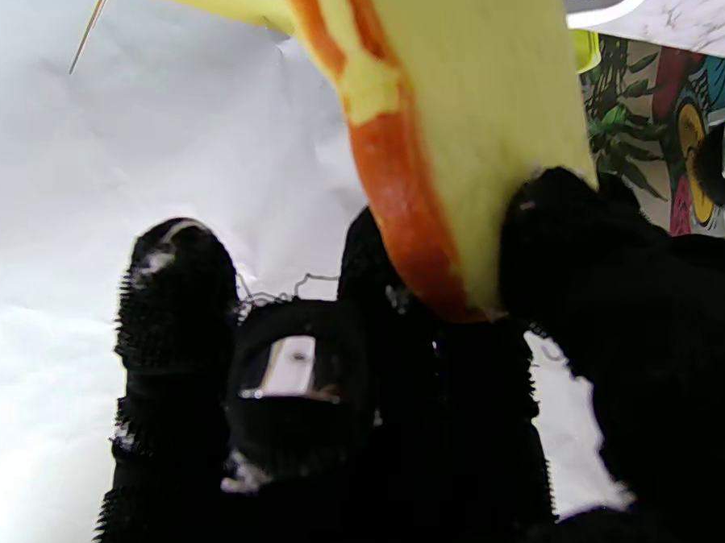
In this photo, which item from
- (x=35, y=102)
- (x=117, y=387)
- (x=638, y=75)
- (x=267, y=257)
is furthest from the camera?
(x=638, y=75)

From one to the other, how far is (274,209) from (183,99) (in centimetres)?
22.2

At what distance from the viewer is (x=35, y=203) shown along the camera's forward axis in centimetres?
60.7

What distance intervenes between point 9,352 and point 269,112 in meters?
0.53

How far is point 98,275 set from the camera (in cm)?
65.1

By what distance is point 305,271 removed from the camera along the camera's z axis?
79.8cm

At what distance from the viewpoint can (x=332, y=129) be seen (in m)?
0.84

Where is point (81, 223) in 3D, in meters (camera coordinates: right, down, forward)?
(-0.396, -0.068, 0.635)

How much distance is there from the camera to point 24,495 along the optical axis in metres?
0.62

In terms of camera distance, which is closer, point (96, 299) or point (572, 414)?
point (96, 299)

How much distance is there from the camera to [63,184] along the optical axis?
621 mm

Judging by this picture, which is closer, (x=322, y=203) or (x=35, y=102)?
(x=35, y=102)

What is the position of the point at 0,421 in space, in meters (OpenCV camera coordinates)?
(-0.490, 0.204, 0.602)

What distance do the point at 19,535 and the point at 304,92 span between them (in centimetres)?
81.8

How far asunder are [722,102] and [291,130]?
981 mm

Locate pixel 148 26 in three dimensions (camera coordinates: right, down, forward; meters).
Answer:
(-0.314, -0.361, 0.662)

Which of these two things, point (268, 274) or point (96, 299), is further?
point (268, 274)

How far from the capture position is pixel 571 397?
2.617 feet

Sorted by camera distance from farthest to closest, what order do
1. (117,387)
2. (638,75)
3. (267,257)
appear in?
(638,75)
(267,257)
(117,387)

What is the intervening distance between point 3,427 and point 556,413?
862 millimetres

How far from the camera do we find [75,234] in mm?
631

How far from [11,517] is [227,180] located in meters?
0.57

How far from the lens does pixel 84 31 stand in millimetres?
625
